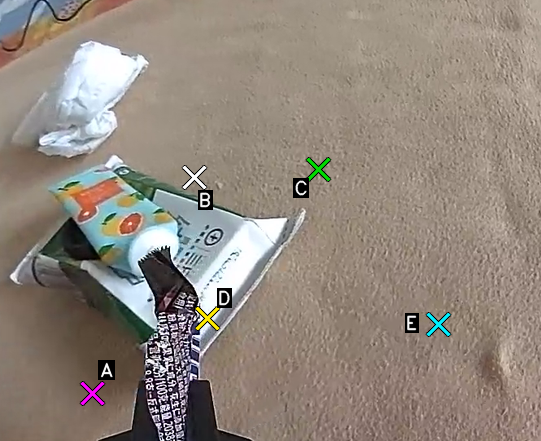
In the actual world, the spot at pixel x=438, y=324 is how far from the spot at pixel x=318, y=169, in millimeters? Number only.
104
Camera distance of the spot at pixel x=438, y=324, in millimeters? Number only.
192
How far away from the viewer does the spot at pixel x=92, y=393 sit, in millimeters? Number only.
219
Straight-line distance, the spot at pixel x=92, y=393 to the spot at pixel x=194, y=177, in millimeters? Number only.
132
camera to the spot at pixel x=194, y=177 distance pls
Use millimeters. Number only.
283
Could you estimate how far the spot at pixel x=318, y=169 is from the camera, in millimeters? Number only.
259
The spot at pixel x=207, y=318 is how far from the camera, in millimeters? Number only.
196
